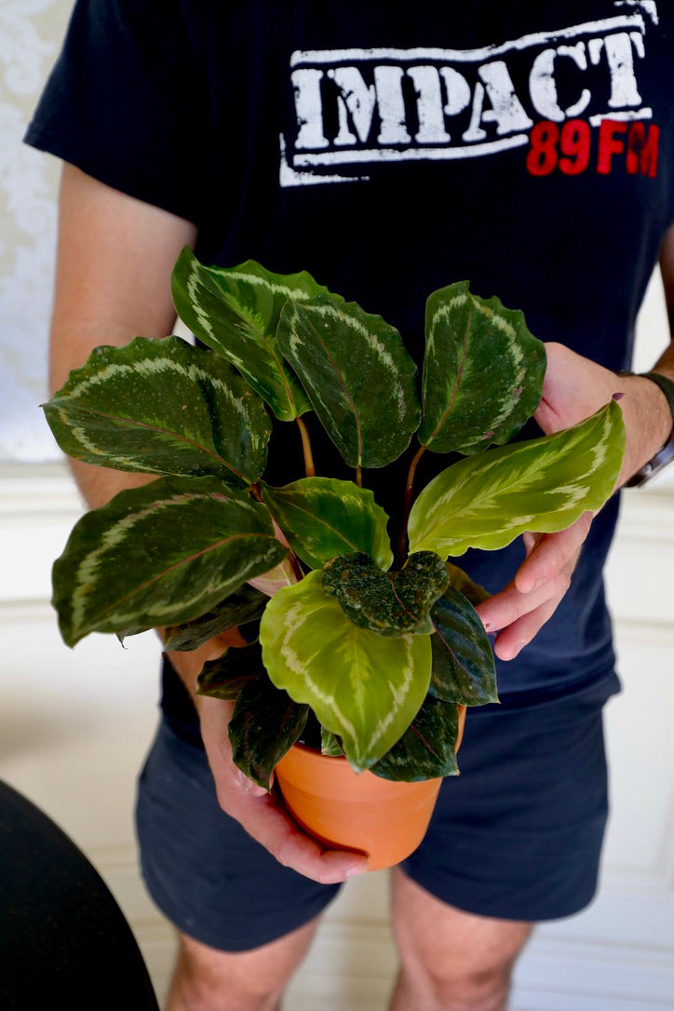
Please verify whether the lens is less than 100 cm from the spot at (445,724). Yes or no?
yes

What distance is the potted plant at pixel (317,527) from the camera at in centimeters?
approximately 64.6 cm

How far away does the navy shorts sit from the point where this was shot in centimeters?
approximately 108.8 cm

